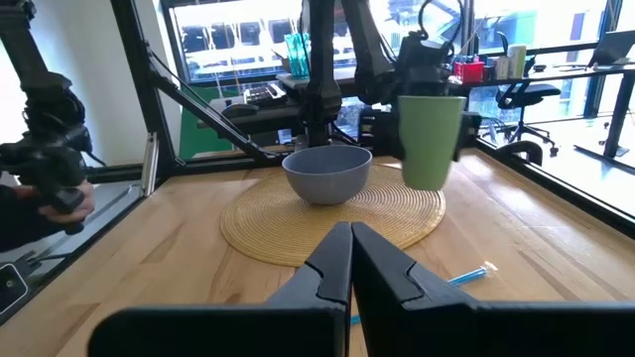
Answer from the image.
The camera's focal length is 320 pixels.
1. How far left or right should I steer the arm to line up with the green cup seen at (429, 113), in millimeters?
I'd say 118 millimeters right.
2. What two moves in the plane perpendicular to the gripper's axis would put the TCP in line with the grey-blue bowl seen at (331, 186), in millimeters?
You'd move 1 millimeter right and 120 millimeters down.
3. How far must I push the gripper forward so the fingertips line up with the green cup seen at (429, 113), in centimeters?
The green cup seen at (429, 113): 30.1 centimeters.
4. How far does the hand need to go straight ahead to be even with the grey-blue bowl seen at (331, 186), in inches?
Roughly 13.5 inches.
